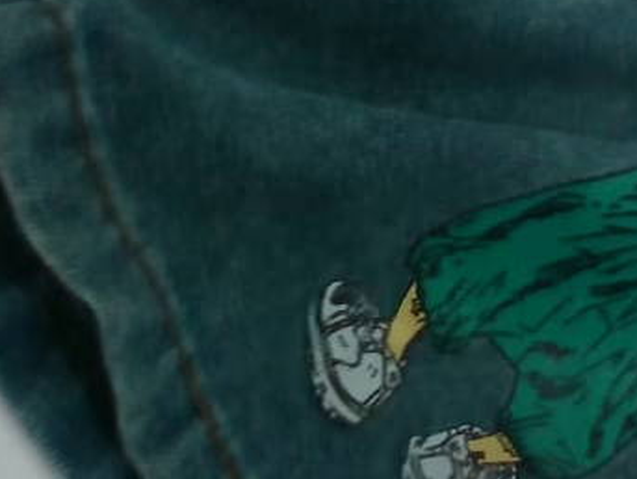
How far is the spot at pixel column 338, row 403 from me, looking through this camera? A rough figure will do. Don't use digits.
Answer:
Twenty-one centimetres.
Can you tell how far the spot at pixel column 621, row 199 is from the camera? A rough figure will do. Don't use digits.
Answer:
Twenty-four centimetres.
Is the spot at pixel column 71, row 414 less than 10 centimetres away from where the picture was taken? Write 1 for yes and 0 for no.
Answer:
0
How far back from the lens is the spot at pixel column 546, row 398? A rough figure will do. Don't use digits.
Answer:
Twenty-three centimetres.
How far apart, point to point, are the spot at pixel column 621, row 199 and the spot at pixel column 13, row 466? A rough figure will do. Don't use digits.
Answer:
Fourteen centimetres.
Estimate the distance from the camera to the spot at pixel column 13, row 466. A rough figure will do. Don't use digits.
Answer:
Eighteen centimetres.
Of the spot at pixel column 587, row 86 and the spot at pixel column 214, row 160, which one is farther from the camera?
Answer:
The spot at pixel column 587, row 86.
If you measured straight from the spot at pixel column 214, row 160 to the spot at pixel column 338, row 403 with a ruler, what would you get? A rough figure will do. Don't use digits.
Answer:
Five centimetres.
